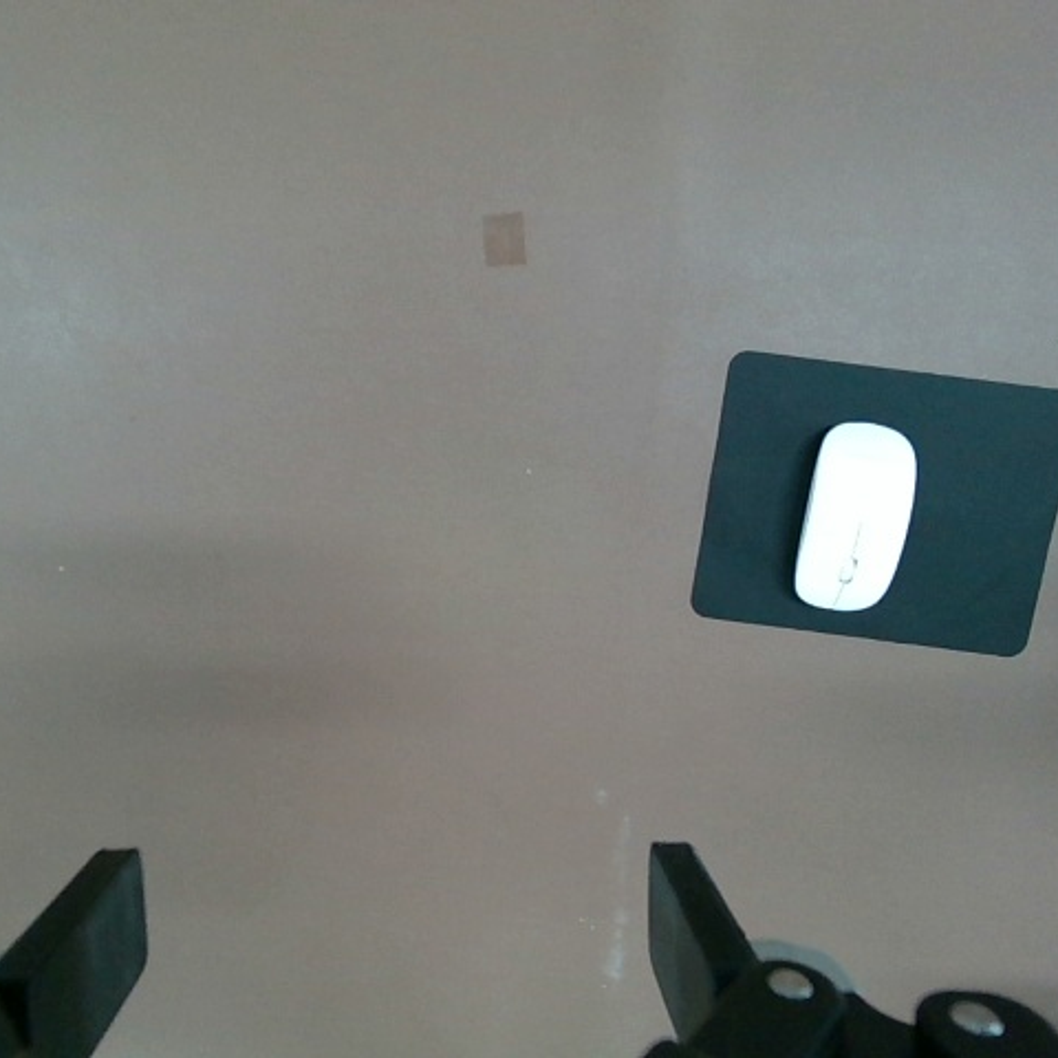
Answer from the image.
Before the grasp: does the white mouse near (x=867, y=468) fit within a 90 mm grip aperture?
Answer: yes
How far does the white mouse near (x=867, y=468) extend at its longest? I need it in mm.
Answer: ~110 mm
